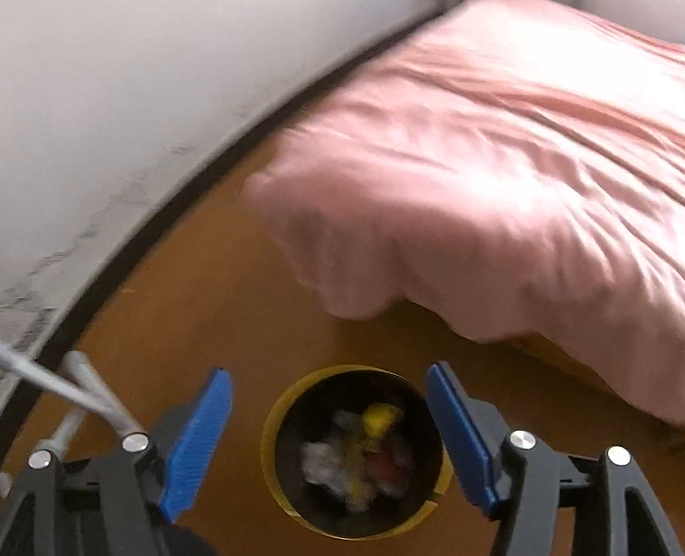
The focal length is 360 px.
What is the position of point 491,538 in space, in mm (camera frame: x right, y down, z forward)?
(302, 515, 517)

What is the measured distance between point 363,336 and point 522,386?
38.5 centimetres

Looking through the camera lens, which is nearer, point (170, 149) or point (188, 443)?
point (188, 443)

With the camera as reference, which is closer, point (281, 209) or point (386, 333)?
point (281, 209)

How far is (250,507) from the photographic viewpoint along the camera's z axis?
0.596 m

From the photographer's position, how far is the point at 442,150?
1.570ft

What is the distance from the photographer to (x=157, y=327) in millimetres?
849

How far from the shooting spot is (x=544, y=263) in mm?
350

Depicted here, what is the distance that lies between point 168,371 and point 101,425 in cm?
24.5

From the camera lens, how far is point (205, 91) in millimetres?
938

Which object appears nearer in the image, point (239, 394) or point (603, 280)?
point (603, 280)

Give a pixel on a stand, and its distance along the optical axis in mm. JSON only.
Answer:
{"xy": [40, 373], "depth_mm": 469}

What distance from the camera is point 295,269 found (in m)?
0.588

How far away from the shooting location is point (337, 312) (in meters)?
0.553

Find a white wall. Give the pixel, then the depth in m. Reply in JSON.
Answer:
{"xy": [127, 79], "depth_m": 0.687}

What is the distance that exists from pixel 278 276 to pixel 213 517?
612mm

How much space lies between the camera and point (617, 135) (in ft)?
1.725

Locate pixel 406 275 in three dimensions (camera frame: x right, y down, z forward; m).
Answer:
(0.083, -0.004, 0.452)

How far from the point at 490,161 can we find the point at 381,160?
0.561ft
